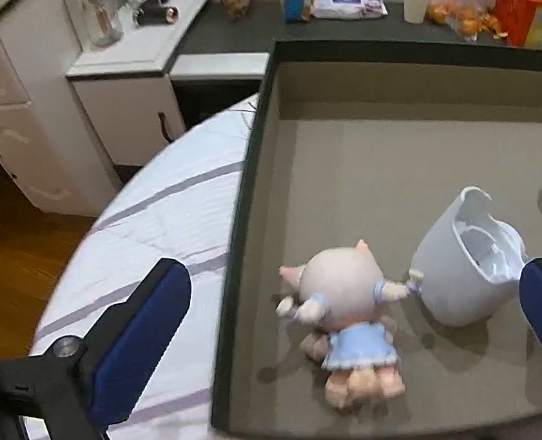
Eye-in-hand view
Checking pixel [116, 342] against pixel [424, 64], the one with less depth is pixel [116, 342].
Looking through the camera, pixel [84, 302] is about 9 in away.
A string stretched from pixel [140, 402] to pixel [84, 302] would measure 3 in.
